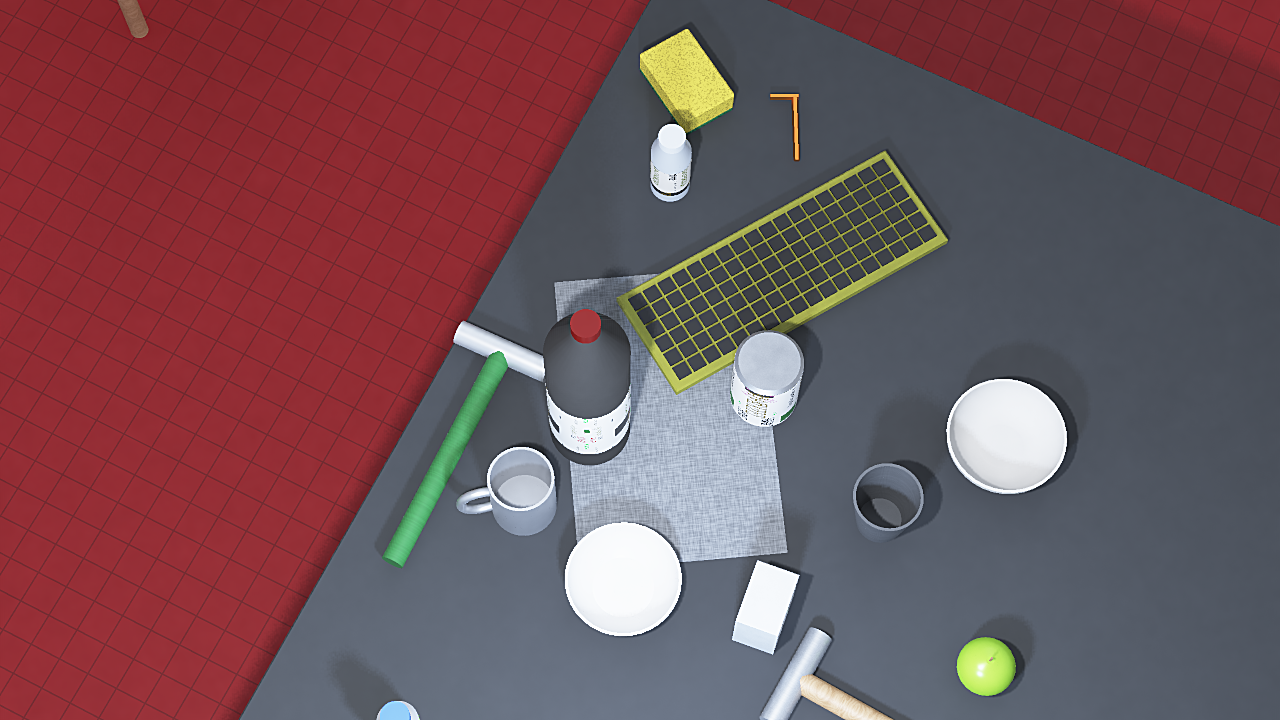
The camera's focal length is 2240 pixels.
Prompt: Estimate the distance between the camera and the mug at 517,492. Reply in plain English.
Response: Looks like 2.43 m.

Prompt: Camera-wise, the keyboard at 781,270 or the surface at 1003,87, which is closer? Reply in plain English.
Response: Should be the keyboard at 781,270.

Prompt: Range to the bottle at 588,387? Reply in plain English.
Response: Looks like 2.22 m.

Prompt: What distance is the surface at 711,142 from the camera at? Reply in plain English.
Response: The depth is 2.58 m.

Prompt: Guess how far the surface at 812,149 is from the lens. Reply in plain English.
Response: Its depth is about 2.58 m.

